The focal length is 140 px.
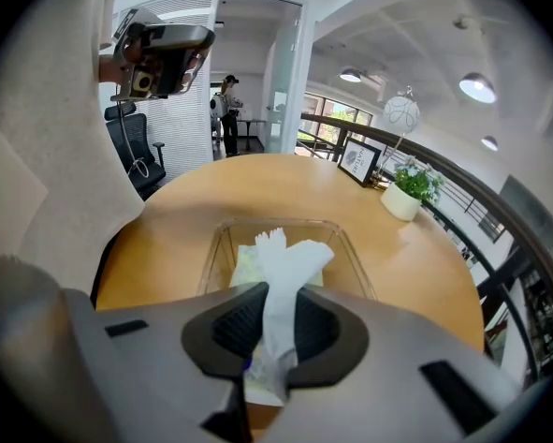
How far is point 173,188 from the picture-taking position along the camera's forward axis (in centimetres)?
34.6

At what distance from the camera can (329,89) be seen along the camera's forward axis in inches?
114.55

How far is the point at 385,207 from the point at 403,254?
0.618 feet

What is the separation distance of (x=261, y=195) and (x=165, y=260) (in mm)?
256

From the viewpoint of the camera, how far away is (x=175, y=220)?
262 mm

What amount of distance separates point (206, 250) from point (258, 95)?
3.808 meters

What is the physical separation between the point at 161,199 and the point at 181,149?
156.3 cm

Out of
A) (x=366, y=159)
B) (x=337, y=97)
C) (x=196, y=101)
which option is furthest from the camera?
(x=337, y=97)

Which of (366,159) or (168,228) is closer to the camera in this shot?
(168,228)

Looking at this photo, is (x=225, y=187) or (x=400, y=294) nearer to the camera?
(x=400, y=294)

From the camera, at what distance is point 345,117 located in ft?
12.528

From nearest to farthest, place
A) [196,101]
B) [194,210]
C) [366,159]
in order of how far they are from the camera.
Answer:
[194,210], [366,159], [196,101]

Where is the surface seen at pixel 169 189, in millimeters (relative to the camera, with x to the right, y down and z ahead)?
(-303, -87, 340)

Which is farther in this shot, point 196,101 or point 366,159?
point 196,101

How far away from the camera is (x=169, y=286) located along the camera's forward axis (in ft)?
0.552

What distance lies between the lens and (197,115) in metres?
1.169

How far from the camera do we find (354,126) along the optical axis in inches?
32.10

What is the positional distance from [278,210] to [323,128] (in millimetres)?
4735

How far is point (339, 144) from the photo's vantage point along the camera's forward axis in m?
1.047

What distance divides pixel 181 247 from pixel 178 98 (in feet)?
5.781

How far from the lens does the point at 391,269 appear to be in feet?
0.719

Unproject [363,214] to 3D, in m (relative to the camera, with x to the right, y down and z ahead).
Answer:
(0.232, -0.016, 0.341)

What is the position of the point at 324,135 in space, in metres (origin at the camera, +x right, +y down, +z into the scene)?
(1.536, -2.762, 3.945)
